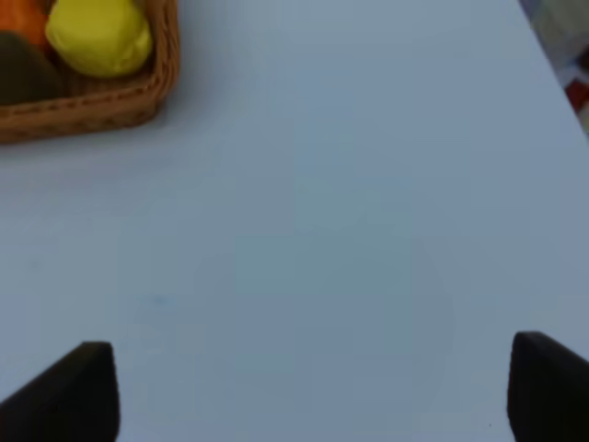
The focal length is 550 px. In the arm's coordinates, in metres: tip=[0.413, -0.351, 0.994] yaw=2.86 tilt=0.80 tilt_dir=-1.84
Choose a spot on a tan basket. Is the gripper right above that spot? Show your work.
Tan basket: pixel (97, 105)
Spot straight below the gripper: (306, 433)
Error right in the image ≈ -0.149 m
Error up in the image ≈ 0.222 m
Image right, in the arm's axes = (cos(yaw), sin(yaw)) = (cos(2.86), sin(2.86)) = (-0.961, 0.278)
Image up, in the arm's axes = (-sin(yaw), cos(yaw)) = (-0.278, -0.961)
Move = error right · image right + error up · image up = -0.149 · (-0.961, 0.278) + 0.222 · (-0.278, -0.961) = (0.081, -0.255) m
Target = tip + move = (0.413, -0.351) + (0.081, -0.255) = (0.494, -0.606) m
Distance to move = √(0.081² + (-0.255)²) = 0.268 m
Lined up (within 0.02 m)? 0.268 ≥ 0.02, so no
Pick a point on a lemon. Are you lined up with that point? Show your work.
Lemon: pixel (101, 37)
Spot straight below the gripper: (306, 433)
Error right in the image ≈ -0.151 m
Error up in the image ≈ 0.280 m
Image right, in the arm's axes = (cos(yaw), sin(yaw)) = (cos(2.86), sin(2.86)) = (-0.961, 0.278)
Image up, in the arm's axes = (-sin(yaw), cos(yaw)) = (-0.278, -0.961)
Move = error right · image right + error up · image up = -0.151 · (-0.961, 0.278) + 0.280 · (-0.278, -0.961) = (0.067, -0.311) m
Target = tip + move = (0.413, -0.351) + (0.067, -0.311) = (0.480, -0.662) m
Distance to move = √(0.067² + (-0.311)²) = 0.318 m
Lined up (within 0.02 m)? 0.318 ≥ 0.02, so no
